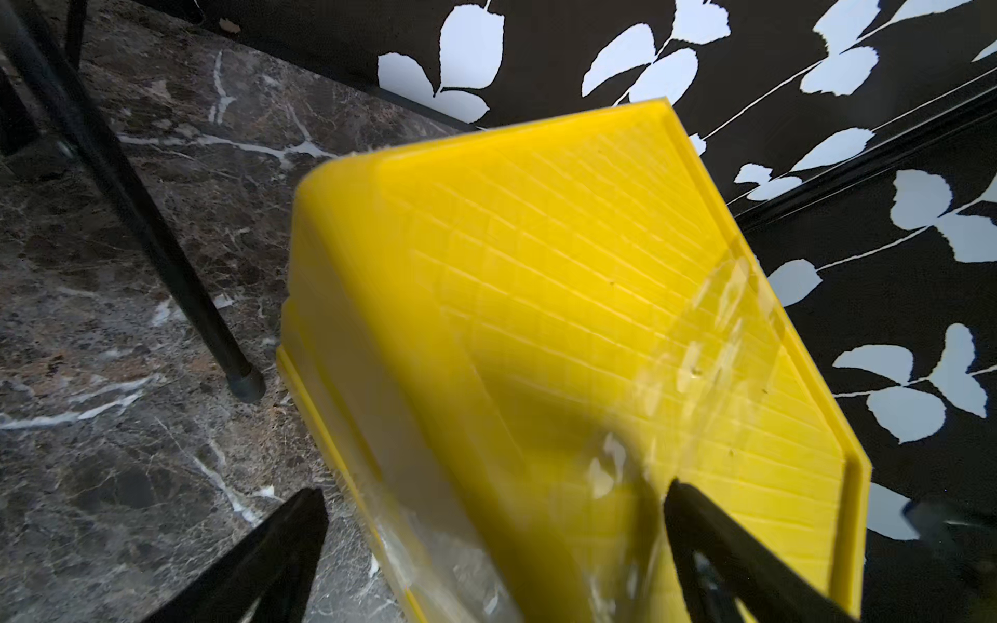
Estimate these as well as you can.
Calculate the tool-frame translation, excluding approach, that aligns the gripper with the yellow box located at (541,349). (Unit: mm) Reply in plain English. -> 14 millimeters right and 36 millimeters up to line up with the yellow box.
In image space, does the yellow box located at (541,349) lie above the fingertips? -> Yes.
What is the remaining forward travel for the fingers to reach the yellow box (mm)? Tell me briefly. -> Still 15 millimeters.
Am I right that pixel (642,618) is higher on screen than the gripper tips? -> No.
